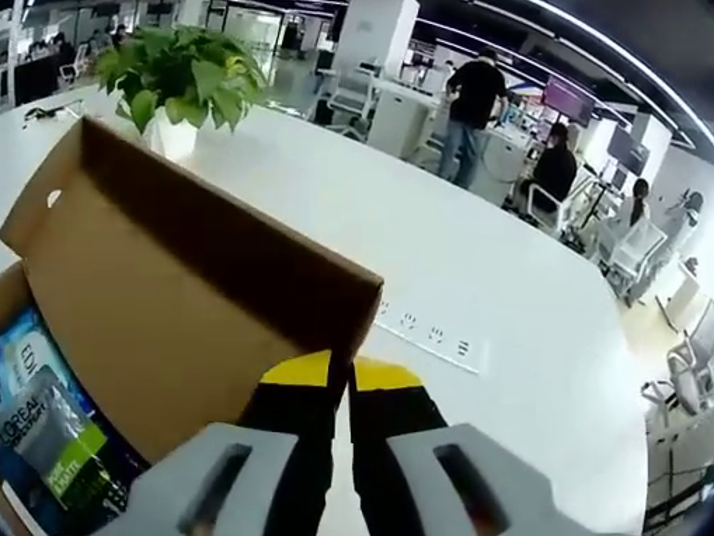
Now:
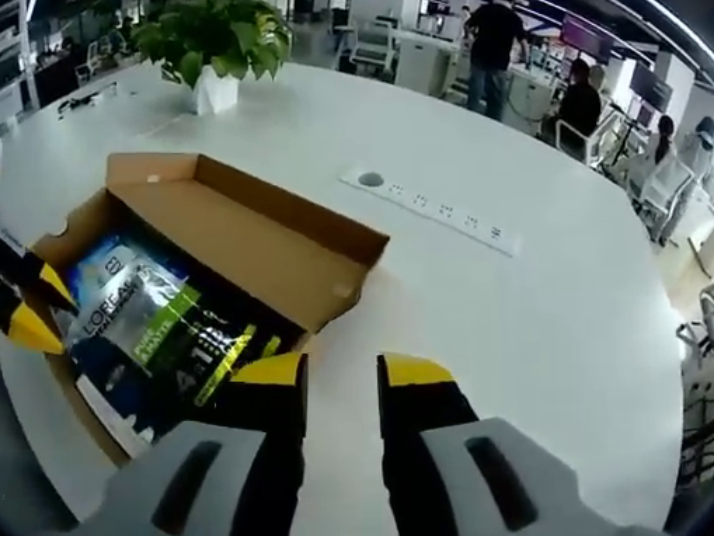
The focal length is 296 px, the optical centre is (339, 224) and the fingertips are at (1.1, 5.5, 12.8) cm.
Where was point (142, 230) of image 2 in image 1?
[45, 326]
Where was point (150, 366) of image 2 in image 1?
[64, 501]
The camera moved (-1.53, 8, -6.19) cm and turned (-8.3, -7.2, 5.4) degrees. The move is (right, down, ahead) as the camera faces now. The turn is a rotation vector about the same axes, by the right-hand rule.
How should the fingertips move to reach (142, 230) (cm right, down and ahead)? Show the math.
In image 1: (45, 326)
Lens distortion: too large to triangulate
Depth ≈ 26.4 cm
Right of the camera ≈ -21.0 cm
Down from the camera ≈ 0.6 cm
From the fingertips = (right, down, depth) - fingertips = (-21.0, 0.6, 26.4) - (1.1, 5.5, 12.8) = (-22.1, -4.9, 13.6) cm
Between the fingers? no
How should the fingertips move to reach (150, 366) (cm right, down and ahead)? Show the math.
In image 1: (64, 501)
Lens distortion: too large to triangulate
Depth ≈ 15.7 cm
Right of the camera ≈ -13.1 cm
Down from the camera ≈ 9.9 cm
From the fingertips = (right, down, depth) - fingertips = (-13.1, 9.9, 15.7) - (1.1, 5.5, 12.8) = (-14.2, 4.4, 2.9) cm
Between the fingers? no
